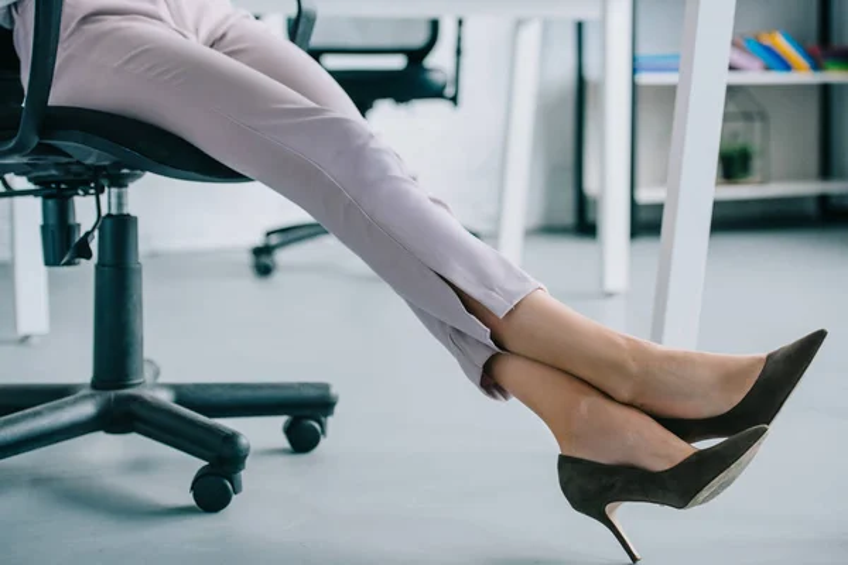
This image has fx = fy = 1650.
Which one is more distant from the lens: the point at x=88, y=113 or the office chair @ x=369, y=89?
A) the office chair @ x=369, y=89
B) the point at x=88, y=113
A
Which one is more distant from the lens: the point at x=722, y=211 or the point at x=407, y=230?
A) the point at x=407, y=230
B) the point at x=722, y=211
B
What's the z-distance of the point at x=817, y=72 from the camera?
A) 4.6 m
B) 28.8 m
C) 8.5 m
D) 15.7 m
A
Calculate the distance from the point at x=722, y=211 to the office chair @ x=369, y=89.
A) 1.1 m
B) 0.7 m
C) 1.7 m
C
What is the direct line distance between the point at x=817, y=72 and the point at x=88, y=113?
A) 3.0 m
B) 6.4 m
A
